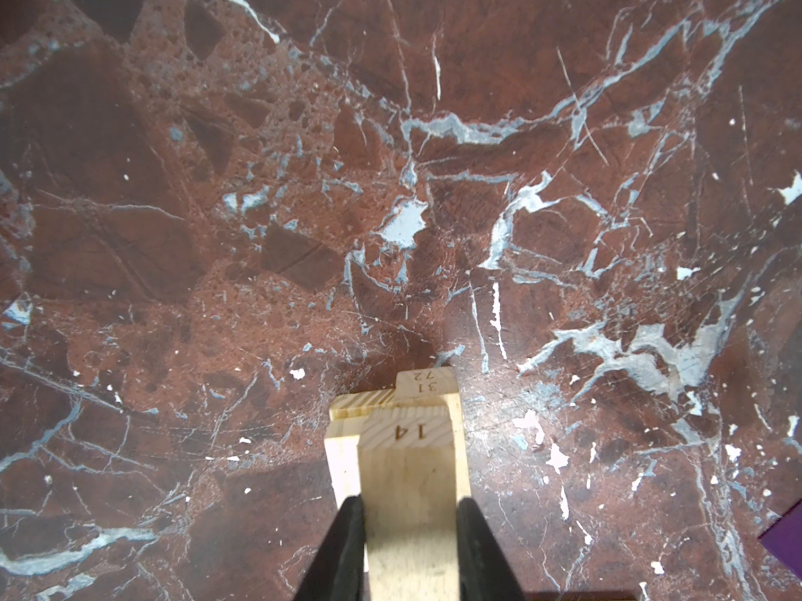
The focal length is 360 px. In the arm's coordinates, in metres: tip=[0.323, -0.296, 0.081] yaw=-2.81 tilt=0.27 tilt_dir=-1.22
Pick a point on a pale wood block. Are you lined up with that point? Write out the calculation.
Pale wood block: at (405, 442)
Going straight down, the gripper lands at: (413, 523)
Gap right in the picture: about -0.002 m
Gap up in the picture: about 0.028 m
Picture right, in the arm's axes = (cos(yaw), sin(yaw)) = (cos(-2.81), sin(-2.81)) = (-0.946, -0.326)
Picture up, in the arm's axes = (-sin(yaw), cos(yaw)) = (0.326, -0.946)
Move = gap right * picture right + gap up * picture up = -0.002 * (-0.946, -0.326) + 0.028 * (0.326, -0.946) = (0.011, -0.026) m
Goal = tip + move = (0.323, -0.296) + (0.011, -0.026) = (0.334, -0.322) m
Length of the move = sqrt(0.011^2 + (-0.026)^2) = 0.028 m
Lined up (within 0.02 m)? 0.028 >= 0.02, so no
